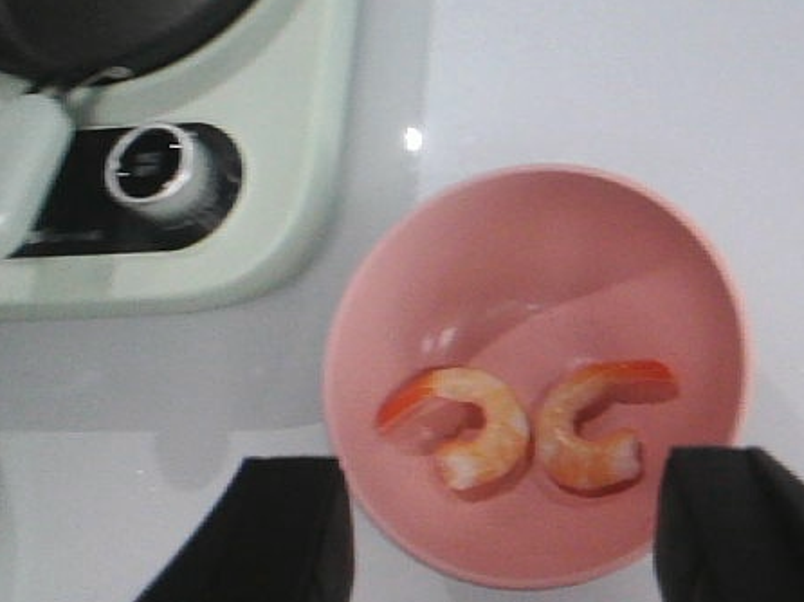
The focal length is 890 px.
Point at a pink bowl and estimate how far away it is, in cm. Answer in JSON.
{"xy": [536, 271], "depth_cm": 32.0}
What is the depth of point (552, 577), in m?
0.249
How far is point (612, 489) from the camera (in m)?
0.299
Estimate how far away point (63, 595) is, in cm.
34.5
